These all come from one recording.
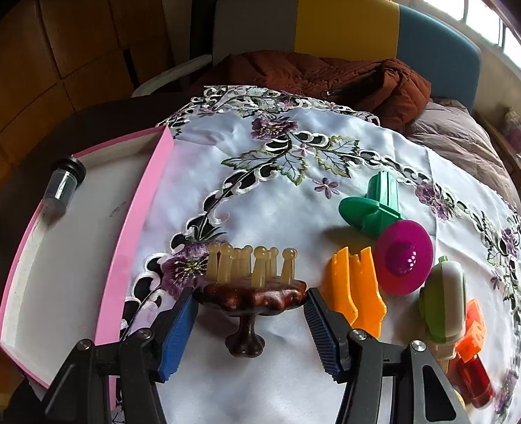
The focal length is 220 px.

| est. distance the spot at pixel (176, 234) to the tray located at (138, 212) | 0.039 m |
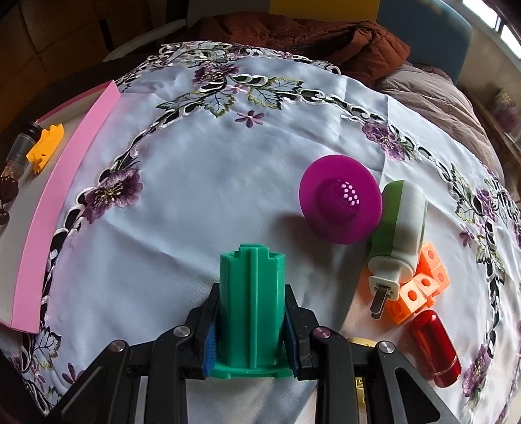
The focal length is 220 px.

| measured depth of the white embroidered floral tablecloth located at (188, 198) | 0.148 m |
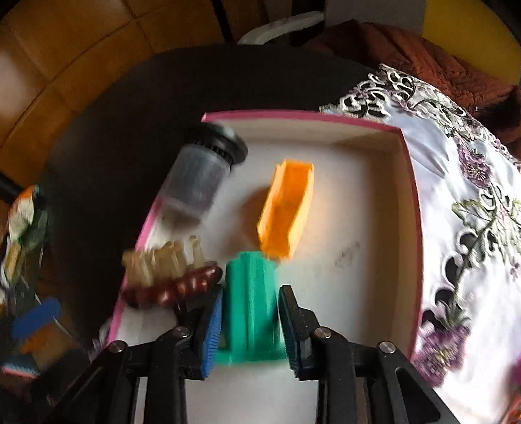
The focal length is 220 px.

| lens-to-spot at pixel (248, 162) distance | 0.191 m |
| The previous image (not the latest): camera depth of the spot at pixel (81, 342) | 0.087 m |
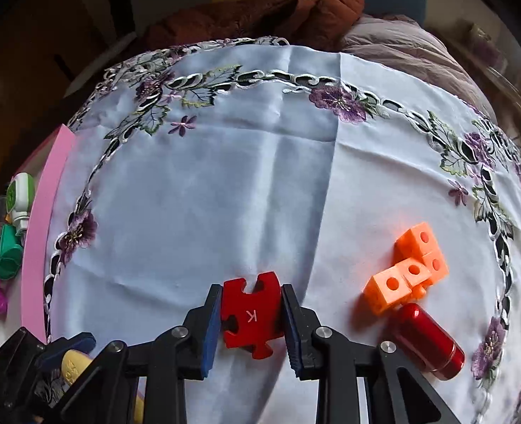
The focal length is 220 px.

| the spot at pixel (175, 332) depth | 0.071 m |
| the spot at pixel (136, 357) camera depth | 0.058 m |
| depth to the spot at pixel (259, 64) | 0.221 m |
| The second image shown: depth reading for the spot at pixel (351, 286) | 0.127 m |
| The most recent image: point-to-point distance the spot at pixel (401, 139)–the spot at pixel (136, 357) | 0.242 m |
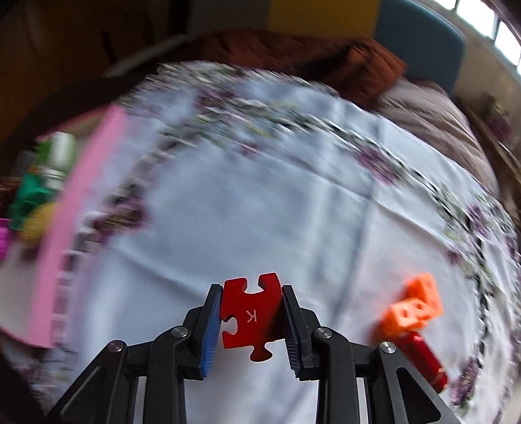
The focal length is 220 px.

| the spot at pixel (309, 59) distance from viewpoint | 0.451 m |
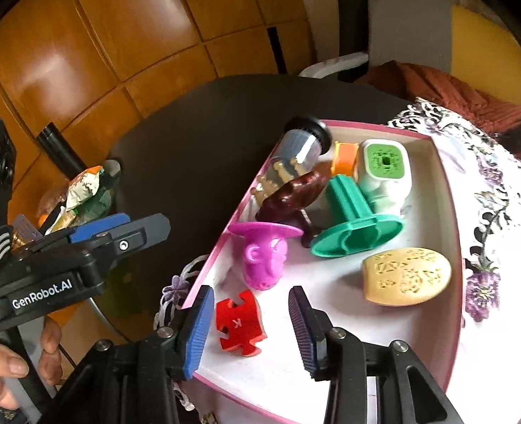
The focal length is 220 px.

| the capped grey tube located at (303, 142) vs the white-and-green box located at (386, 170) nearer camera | the white-and-green box |
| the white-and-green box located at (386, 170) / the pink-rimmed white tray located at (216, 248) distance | 0.154 m |
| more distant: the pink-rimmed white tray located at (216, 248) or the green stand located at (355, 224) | the pink-rimmed white tray |
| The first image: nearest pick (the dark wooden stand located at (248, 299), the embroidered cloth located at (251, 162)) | the dark wooden stand |
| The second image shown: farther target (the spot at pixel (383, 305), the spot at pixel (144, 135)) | the spot at pixel (144, 135) |
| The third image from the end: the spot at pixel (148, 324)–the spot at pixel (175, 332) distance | 0.061 m |
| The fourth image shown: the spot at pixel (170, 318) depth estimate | 0.114 m |
